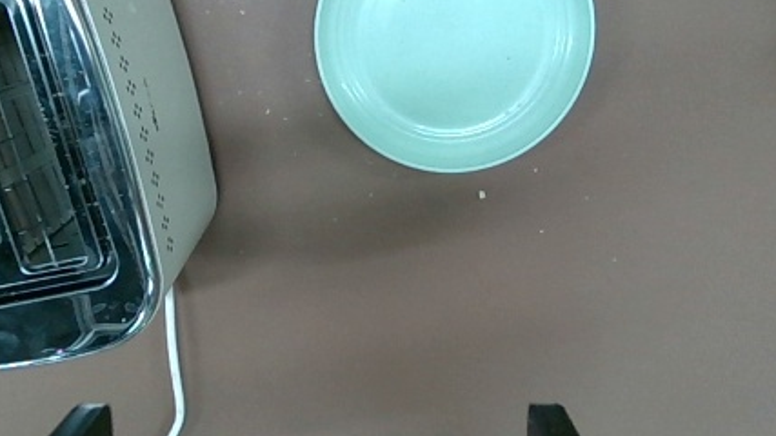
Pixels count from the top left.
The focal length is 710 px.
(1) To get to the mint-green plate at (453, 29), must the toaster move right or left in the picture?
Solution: Right.
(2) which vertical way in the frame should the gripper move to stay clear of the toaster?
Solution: Down.
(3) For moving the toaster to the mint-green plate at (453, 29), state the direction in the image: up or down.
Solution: Up.
